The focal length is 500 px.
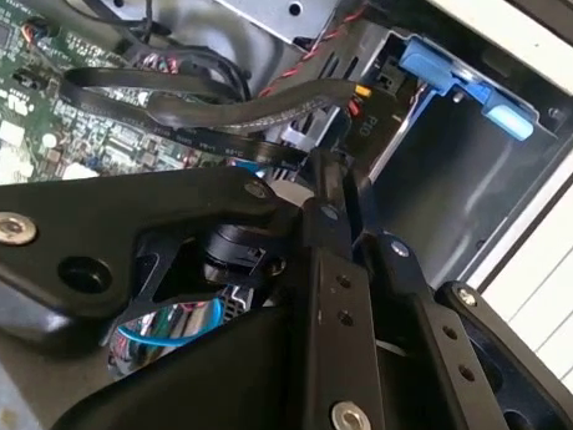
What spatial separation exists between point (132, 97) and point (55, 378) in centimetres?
25.1

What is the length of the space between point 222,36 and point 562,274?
29.5cm

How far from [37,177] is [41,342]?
283 mm

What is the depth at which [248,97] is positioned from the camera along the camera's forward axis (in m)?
0.296

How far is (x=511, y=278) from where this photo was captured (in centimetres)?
36.2

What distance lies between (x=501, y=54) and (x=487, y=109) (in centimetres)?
1.7

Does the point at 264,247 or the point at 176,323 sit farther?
the point at 176,323

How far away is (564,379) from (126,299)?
0.435m

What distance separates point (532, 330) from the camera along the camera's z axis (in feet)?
1.246

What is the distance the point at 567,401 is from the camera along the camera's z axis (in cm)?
9.3

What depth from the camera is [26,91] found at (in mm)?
297

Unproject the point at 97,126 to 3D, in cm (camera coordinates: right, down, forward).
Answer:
(-11.4, -5.4, 30.4)

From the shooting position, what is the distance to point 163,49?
0.906 ft

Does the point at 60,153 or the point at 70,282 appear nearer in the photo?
the point at 70,282

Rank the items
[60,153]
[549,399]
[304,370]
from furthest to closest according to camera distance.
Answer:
[60,153], [549,399], [304,370]

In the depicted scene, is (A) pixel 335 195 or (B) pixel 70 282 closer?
(B) pixel 70 282

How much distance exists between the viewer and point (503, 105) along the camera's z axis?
151mm

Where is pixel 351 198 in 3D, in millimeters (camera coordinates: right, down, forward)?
(20, -5, 148)

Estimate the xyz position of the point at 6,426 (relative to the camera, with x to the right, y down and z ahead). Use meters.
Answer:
(-0.036, 0.027, 0.066)

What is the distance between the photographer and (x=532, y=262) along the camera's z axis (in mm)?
355

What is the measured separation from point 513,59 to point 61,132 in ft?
0.858

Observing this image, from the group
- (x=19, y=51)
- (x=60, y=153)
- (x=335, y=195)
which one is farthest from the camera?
(x=60, y=153)

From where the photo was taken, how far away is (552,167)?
157mm
